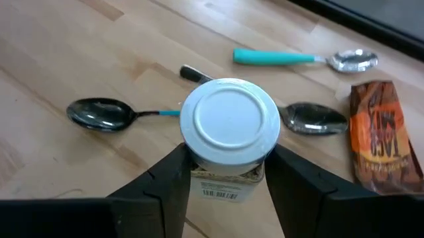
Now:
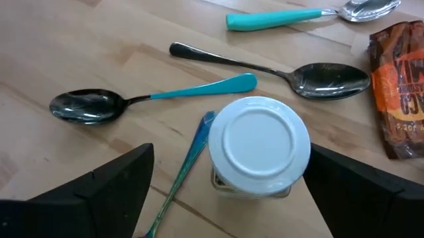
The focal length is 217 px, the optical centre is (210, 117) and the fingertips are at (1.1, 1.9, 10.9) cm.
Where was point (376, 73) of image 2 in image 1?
[354, 119]
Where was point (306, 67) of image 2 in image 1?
[298, 105]
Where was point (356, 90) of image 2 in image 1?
[336, 131]
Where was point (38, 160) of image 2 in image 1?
[47, 159]
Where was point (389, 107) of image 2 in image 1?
[361, 148]
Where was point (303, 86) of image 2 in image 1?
[294, 121]
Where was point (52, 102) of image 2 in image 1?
[70, 106]
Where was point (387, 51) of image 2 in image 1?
[364, 101]
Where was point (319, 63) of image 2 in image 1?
[309, 104]
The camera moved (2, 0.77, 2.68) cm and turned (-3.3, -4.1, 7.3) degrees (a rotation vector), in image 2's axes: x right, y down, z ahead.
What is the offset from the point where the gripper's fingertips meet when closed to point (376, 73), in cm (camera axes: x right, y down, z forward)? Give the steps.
Match in image 1: (354, 119)
Lens distortion: small
Corrected for the turn = (354, 119) rotated by (3.3, 4.1, -7.3) degrees = (376, 86)
Shift in y = 86 - 73 = 13 px
Pixels from centre = 86 - 117 = -31 px
Depth = (focal length * move down - pixels from centre * move ahead) / shift = (217 * 0.77 - (-31) * 2.68) / 13 = (167.09 - (-83.08)) / 13 = 250.17 / 13 = 19.2 cm
Right of the camera: about 14.9 cm
Down from the camera: about -4.0 cm
Offset = (right, down, depth) - fingertips = (14.9, -4.0, 19.2) - (1.1, 1.9, 10.9) = (13.8, -5.9, 8.3) cm
Between the fingers? no
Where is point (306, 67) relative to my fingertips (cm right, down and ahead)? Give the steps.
Match in image 1: (298, 105)
Lens distortion: small
Corrected for the turn = (298, 105) rotated by (3.3, 4.1, -7.3) degrees = (314, 79)
Shift in y = 79 - 67 = 12 px
Pixels from centre = 79 - 117 = -38 px
Depth = (focal length * move down - pixels from centre * move ahead) / shift = (217 * 0.77 - (-38) * 2.68) / 12 = (167.09 - (-101.84)) / 12 = 268.93 / 12 = 22.4 cm
Right of the camera = (x - centre x) * depth / focal length = (306 - 210) * 22.4 / 217 = 9.9 cm
Down from the camera = (y - centre y) * depth / focal length = (67 - 117) * 22.4 / 217 = -5.2 cm
Offset = (right, down, depth) - fingertips = (9.9, -5.2, 22.4) - (1.1, 1.9, 10.9) = (8.8, -7.1, 11.5) cm
Between the fingers? no
